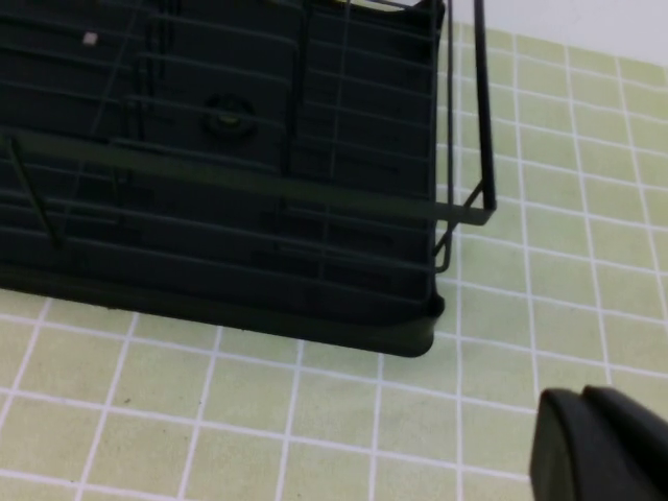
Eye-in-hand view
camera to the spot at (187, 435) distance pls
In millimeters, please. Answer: Roughly 339 mm
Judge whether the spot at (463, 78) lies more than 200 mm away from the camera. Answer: Yes
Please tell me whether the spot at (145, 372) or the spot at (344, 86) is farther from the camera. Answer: The spot at (344, 86)
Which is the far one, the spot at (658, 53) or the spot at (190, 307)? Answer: The spot at (658, 53)
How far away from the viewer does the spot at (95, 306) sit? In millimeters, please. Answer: Roughly 365 mm
